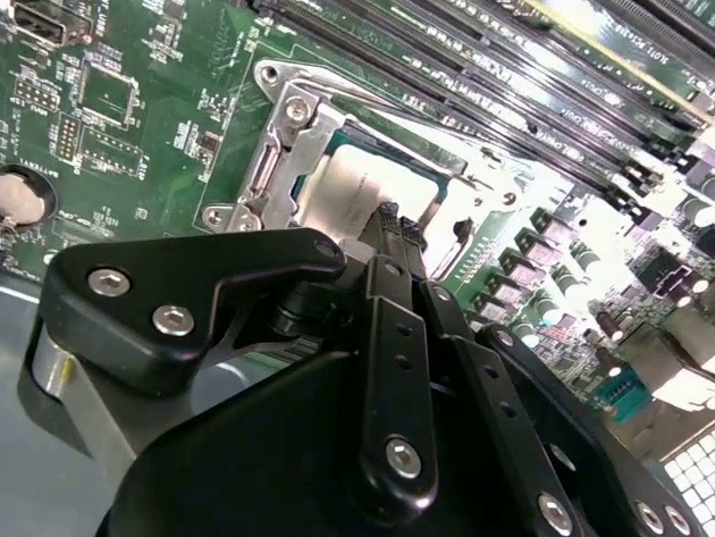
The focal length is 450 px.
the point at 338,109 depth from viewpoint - 5.7 inches
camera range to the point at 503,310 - 7.3 inches
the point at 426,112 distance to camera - 5.8 inches
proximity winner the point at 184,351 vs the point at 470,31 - The point at 184,351
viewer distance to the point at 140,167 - 6.2 inches
